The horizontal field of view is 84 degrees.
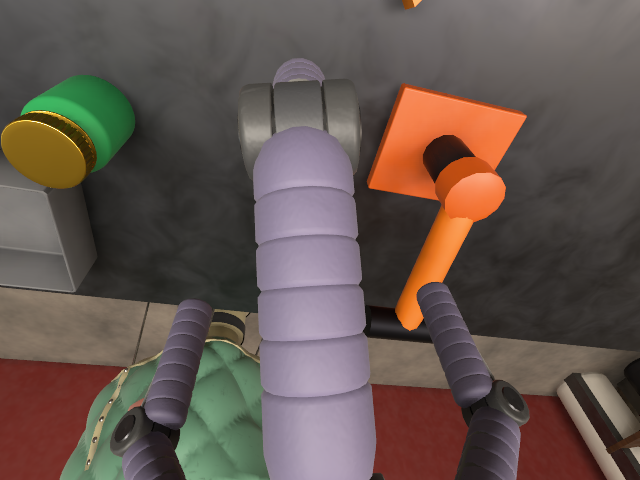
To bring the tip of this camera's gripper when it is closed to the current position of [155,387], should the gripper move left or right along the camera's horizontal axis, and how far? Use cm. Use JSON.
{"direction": "left", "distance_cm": 5.1}

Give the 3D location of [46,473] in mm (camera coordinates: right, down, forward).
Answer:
(-1286, 1098, 1661)

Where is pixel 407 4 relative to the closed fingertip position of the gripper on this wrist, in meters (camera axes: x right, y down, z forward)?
(0.074, -0.193, 0.153)

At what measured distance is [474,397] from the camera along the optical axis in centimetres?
11.3

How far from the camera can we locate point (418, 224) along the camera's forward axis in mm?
446

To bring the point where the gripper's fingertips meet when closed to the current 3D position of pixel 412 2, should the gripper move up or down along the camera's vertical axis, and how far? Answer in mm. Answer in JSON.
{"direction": "up", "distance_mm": 186}

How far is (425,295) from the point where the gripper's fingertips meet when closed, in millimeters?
52

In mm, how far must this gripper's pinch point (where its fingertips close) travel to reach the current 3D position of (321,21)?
251

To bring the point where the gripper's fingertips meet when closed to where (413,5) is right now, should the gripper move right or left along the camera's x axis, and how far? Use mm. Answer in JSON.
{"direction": "right", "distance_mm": 76}

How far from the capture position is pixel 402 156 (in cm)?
36.8

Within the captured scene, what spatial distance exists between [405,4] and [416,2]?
2.1cm

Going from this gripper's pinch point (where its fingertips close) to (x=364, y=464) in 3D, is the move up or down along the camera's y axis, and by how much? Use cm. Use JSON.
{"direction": "down", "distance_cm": 2.2}

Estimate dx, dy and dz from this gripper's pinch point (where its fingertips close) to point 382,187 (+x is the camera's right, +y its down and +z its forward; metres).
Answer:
(0.072, -0.060, 0.258)

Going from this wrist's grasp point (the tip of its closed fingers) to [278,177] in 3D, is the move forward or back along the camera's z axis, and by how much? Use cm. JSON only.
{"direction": "back", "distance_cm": 9.0}

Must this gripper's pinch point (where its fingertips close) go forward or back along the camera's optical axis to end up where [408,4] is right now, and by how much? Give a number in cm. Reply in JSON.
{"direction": "forward", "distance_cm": 15.1}

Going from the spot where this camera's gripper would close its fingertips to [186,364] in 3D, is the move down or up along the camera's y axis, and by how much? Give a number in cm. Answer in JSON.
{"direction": "down", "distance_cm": 4.1}

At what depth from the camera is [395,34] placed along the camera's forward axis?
30.8cm

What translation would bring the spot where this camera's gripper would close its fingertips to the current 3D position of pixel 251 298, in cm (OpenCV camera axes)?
(-9.7, 8.4, 38.6)
